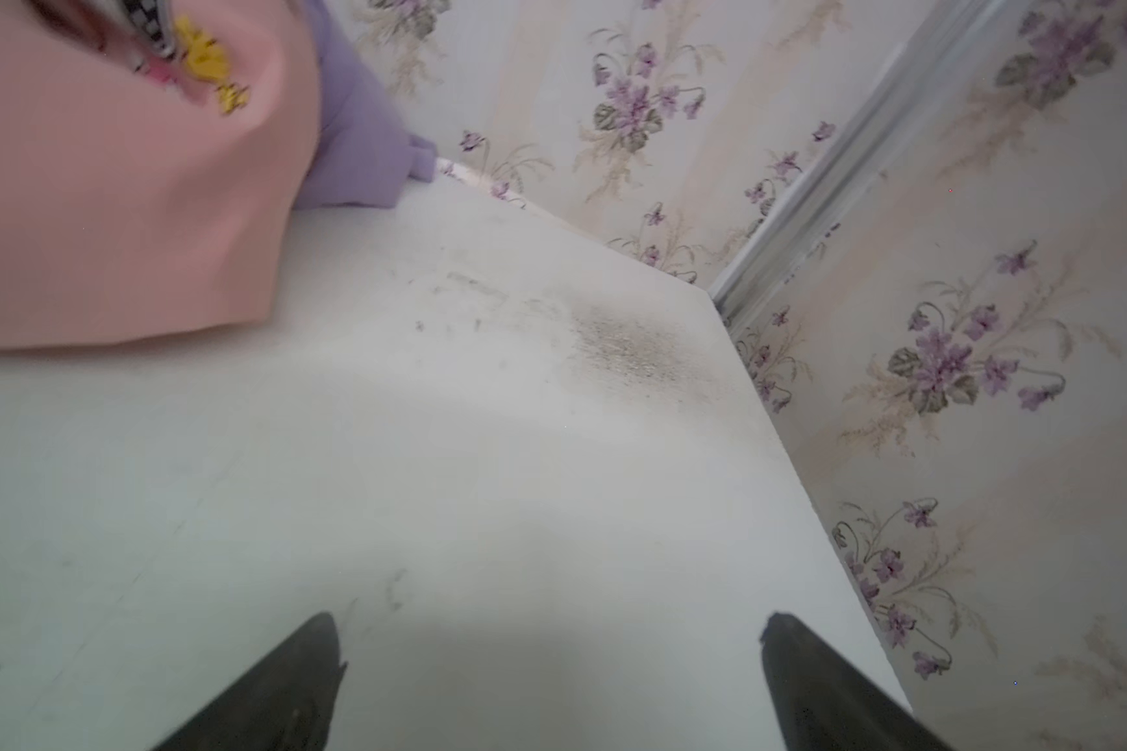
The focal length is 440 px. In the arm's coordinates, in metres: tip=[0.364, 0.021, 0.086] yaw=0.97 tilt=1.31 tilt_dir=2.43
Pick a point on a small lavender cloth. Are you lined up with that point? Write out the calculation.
Small lavender cloth: pixel (369, 152)
Where the gripper would land, going straight down: (445, 725)
Gap right in the picture ≈ -0.112 m
Gap up in the picture ≈ 0.287 m
Picture right, in the arm's axes = (cos(yaw), sin(yaw)) = (cos(0.97), sin(0.97)) = (0.565, 0.825)
Picture up, in the arm's axes = (-sin(yaw), cos(yaw)) = (-0.825, 0.565)
Move = gap right · picture right + gap up · picture up = -0.112 · (0.565, 0.825) + 0.287 · (-0.825, 0.565) = (-0.300, 0.070) m
Target = tip + move = (0.364, 0.021) + (-0.300, 0.070) = (0.064, 0.091) m
Distance to move = √((-0.300)² + 0.070²) = 0.308 m
Lined up (within 0.02 m)? 0.308 ≥ 0.02, so no
